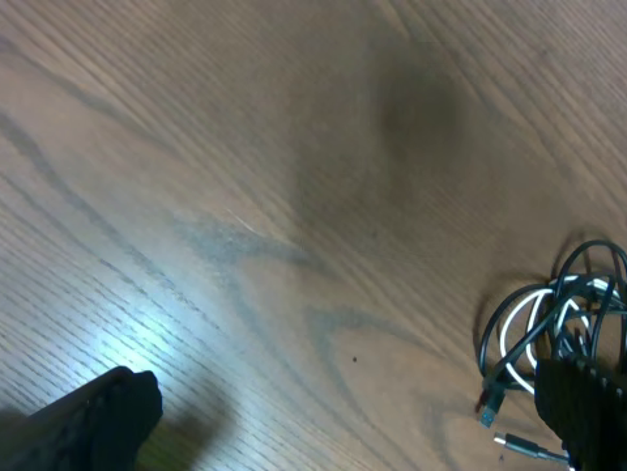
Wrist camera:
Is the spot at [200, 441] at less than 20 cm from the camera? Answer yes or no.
no
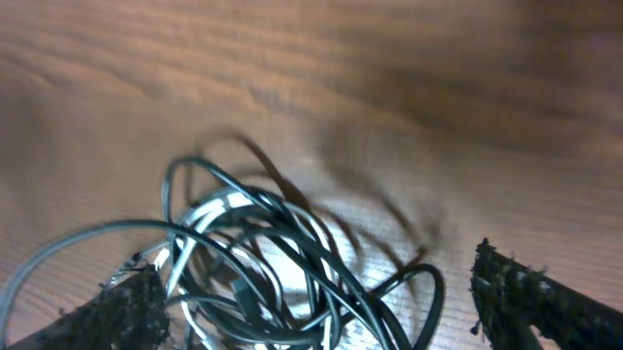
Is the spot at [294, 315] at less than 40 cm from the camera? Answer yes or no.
yes
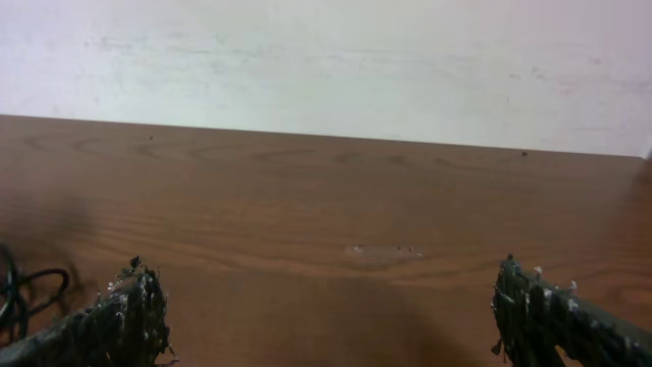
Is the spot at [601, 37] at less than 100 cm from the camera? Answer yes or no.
yes
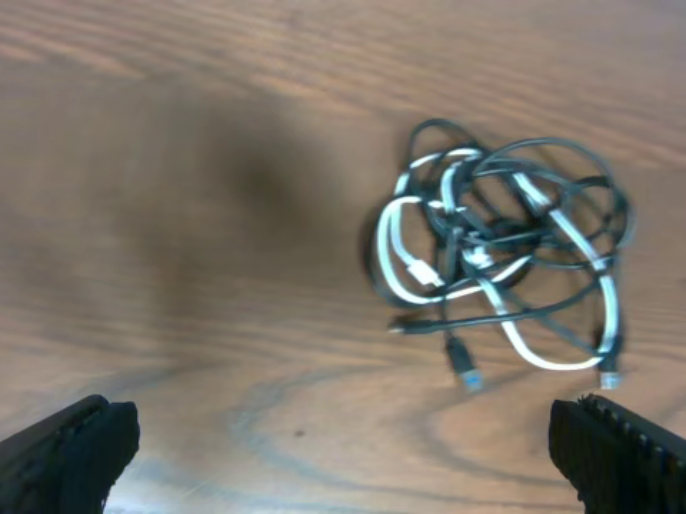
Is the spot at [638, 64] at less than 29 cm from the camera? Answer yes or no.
no
